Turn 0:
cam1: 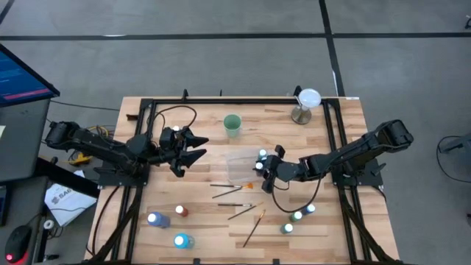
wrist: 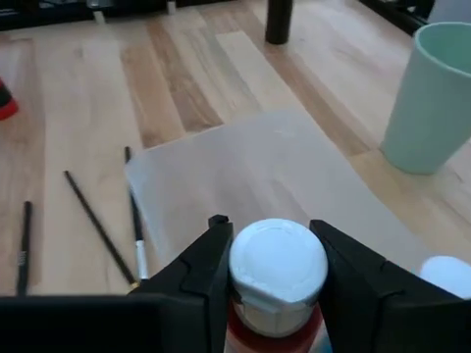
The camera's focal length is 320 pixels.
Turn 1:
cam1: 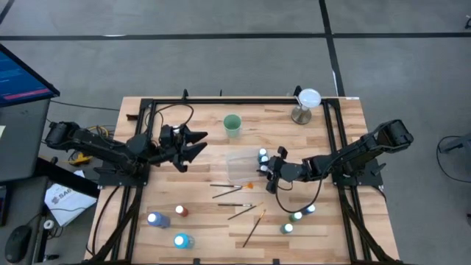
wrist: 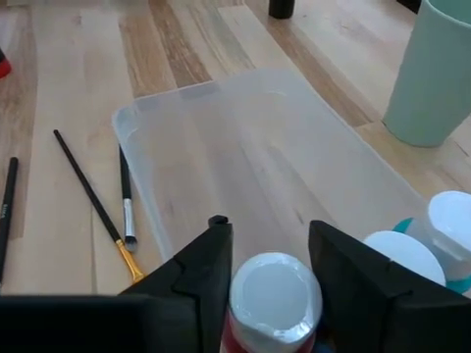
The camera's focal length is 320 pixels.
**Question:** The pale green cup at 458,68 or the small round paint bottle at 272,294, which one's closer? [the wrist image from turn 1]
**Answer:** small round paint bottle

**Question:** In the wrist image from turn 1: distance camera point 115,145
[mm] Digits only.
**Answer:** 266

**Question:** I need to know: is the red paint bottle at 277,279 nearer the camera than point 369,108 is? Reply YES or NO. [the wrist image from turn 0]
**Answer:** YES.

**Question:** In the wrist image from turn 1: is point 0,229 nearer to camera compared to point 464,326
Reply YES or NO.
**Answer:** NO.

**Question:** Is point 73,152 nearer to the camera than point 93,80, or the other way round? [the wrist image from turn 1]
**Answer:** point 73,152

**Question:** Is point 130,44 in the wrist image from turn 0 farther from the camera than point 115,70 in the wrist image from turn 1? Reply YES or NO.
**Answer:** YES.

